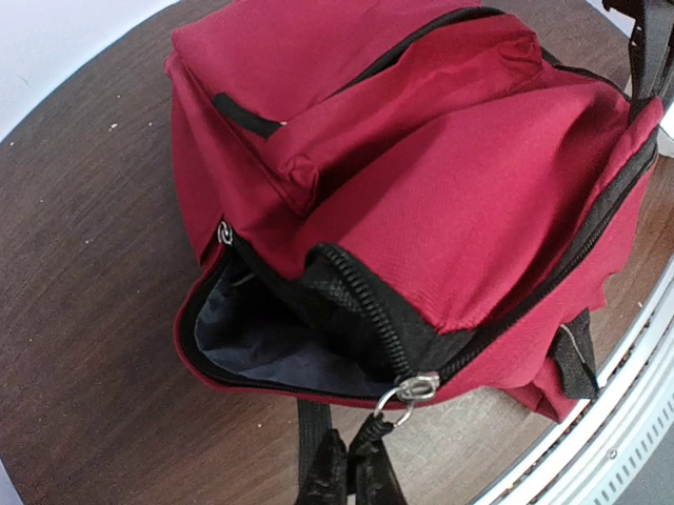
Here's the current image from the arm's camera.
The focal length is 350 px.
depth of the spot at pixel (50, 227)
0.299 metres

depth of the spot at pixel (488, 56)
0.205 metres

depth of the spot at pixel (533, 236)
0.112 metres

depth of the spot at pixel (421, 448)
0.254 metres

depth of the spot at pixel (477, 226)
0.108 metres

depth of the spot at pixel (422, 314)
0.095 metres

